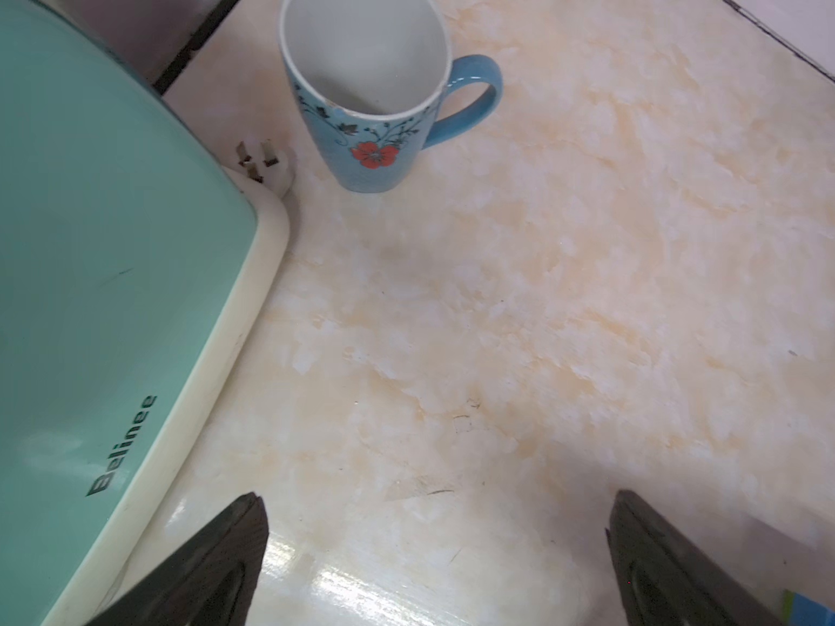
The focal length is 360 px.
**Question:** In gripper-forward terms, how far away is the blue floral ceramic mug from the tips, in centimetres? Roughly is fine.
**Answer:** Around 12 centimeters

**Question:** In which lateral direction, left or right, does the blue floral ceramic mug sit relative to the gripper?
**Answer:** Left

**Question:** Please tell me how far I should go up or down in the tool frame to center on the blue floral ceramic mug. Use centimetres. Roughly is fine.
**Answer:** 8 centimeters up

